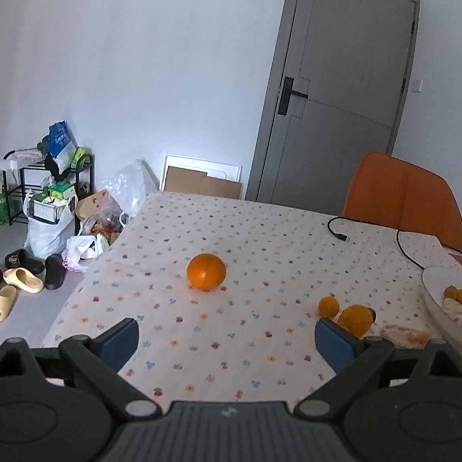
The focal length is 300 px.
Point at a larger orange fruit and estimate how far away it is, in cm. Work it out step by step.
Position in the image: (206, 270)
Opposite edges: (196, 255), (216, 287)
Span in pixels = sqrt((216 - 196)**2 + (287 - 255)**2) = 38 px
Real span ~ 4.0 cm
Depth = focal length * real span / span in pixels = 300 * 4.0 / 38 = 31.6 cm
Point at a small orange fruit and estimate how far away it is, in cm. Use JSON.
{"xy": [327, 306], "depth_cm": 31.4}
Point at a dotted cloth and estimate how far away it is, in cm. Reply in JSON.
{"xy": [241, 340], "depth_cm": 27.3}
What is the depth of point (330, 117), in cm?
157.7
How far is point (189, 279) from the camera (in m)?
0.321
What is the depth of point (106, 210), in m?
1.702
